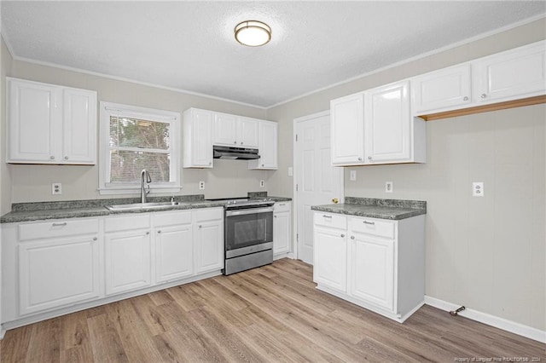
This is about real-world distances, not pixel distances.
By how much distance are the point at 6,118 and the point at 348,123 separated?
3.31 m

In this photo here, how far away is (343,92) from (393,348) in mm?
2873

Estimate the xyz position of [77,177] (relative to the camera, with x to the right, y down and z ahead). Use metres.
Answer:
(-2.20, -0.04, 3.15)

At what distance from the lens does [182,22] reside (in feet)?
7.45

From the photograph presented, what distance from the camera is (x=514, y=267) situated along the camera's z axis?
2.31 m

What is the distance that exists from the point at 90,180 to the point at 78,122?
69cm

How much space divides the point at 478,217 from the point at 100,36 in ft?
12.2

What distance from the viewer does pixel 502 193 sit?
7.74 feet

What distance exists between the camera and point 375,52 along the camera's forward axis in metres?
2.82

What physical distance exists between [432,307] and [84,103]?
4.08 m

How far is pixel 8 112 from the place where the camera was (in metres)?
2.57

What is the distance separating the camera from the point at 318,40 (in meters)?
2.57

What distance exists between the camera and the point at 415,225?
2.69 metres

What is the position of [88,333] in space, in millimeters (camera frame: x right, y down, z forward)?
(-1512, 1247, 2297)

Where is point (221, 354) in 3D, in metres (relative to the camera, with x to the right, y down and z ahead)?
(-0.37, 1.25, 2.03)

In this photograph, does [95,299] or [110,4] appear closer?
[110,4]

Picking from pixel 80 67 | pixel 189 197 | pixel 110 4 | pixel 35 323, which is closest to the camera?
pixel 110 4

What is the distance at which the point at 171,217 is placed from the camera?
3.20 metres

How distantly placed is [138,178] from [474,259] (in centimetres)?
378

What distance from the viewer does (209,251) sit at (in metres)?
3.52

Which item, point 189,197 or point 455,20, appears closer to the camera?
point 455,20

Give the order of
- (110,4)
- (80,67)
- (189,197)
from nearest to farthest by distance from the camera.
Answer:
(110,4), (80,67), (189,197)

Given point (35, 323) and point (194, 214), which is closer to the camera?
point (35, 323)
